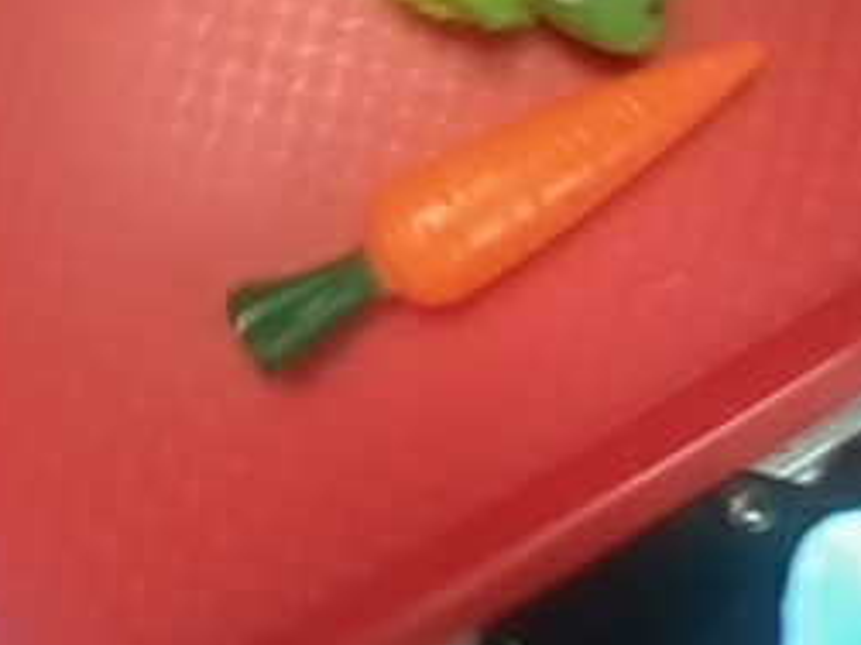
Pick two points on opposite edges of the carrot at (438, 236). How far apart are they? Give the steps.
Physical size: about 12.7 cm
Opposite edges: (245, 352), (757, 45)
Apparent size = sqrt((757 - 245)^2 + (352 - 45)^2) = 597 px
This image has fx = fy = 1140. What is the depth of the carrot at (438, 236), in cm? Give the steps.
Distance from the camera = focal length * physical size / apparent size = 1140 * 12.7 / 597 = 24.3 cm
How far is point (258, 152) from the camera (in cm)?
25.8
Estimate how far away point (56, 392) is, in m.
0.257
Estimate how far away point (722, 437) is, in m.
0.235
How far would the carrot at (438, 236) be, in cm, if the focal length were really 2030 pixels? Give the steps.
Distance from the camera = focal length * physical size / apparent size = 2030 * 12.7 / 597 = 43.2 cm
